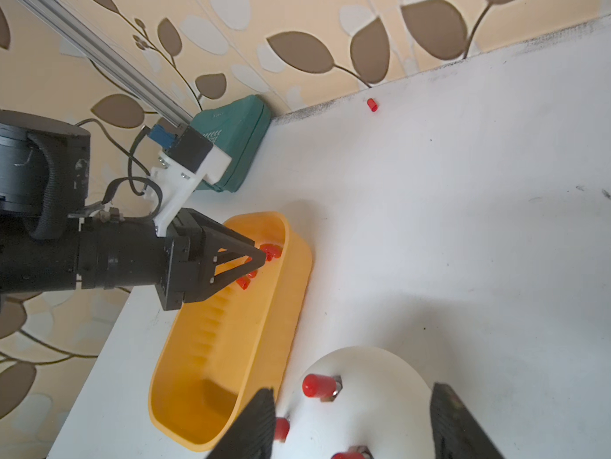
camera distance: the surface at x=110, y=136 less than the surface at x=227, y=26? (yes/no) -> No
How far away does the surface at x=456, y=208 sit from the point where this was shot in mm? A rough figure will do. Reply in plain English. -> Roughly 300 millimeters.
distance the surface at x=376, y=411 and the surface at x=110, y=136
Report lengths in mm. A rough figure will do. Reply in plain English. -> Roughly 786 millimeters in a straight line.
